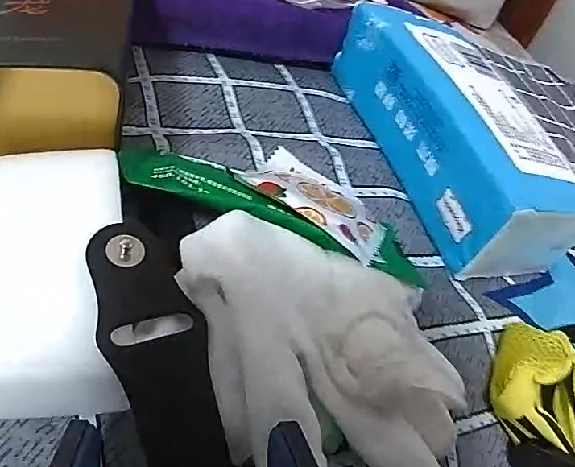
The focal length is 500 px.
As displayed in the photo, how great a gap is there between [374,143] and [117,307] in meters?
0.199

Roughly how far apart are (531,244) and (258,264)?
0.498 feet

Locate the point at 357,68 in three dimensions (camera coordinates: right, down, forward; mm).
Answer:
(44, -97, 280)

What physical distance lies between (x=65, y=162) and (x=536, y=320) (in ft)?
0.752

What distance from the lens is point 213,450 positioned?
11.3 cm

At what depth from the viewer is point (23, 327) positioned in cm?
10.7

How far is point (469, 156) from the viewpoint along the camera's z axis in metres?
0.209

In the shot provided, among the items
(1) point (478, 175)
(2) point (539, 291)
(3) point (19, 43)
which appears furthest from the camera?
(2) point (539, 291)

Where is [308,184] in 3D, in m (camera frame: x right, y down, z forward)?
(0.009, -0.021, 0.210)

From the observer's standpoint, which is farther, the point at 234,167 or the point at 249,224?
the point at 234,167

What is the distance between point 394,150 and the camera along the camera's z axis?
26.0 cm

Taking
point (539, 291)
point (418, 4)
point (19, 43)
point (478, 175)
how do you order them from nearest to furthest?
point (19, 43)
point (478, 175)
point (539, 291)
point (418, 4)

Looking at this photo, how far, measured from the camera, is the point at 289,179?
207mm

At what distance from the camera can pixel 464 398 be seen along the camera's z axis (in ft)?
0.557

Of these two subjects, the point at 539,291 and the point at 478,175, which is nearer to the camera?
the point at 478,175

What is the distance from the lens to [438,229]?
0.234 m

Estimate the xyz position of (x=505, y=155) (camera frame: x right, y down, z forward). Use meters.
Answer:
(0.099, -0.037, 0.208)

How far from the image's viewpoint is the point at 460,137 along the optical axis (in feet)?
0.703

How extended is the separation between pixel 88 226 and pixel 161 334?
0.130 ft

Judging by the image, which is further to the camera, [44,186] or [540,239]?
[540,239]

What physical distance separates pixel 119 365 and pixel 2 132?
0.093 meters

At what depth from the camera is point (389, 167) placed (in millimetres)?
267

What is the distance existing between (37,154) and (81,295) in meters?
0.057
